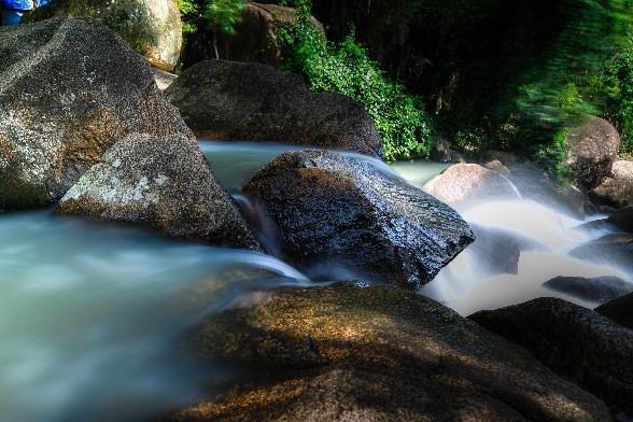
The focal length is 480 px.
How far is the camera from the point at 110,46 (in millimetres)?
4612

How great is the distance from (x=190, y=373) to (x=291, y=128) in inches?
254

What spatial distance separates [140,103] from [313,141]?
383 centimetres

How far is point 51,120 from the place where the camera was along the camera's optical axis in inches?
162

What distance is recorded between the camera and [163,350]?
246 cm

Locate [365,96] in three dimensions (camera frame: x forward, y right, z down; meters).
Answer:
(11.27, 1.15, -2.69)

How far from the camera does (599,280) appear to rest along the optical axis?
5.95 m

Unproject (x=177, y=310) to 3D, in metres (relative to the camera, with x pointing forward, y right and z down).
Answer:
(2.83, -0.82, 0.59)

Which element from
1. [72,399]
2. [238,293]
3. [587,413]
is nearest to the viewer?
[587,413]

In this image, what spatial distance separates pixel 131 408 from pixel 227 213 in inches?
75.8

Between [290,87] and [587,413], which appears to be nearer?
[587,413]

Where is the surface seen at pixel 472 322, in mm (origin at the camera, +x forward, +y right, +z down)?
(2368, 767, 549)

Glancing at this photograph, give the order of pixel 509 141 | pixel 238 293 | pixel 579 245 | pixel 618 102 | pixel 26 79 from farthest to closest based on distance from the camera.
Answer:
pixel 618 102
pixel 509 141
pixel 579 245
pixel 26 79
pixel 238 293

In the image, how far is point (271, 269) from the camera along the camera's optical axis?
349 cm

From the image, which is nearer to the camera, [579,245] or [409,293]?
[409,293]

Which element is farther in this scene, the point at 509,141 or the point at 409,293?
the point at 509,141

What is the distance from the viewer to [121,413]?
2.10m

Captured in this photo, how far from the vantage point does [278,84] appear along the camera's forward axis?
853 cm

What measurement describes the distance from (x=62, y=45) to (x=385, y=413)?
4.33 metres

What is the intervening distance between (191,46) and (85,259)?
1076 centimetres

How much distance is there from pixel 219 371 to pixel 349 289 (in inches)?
33.0

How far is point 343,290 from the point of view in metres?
2.52

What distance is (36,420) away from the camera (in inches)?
83.9
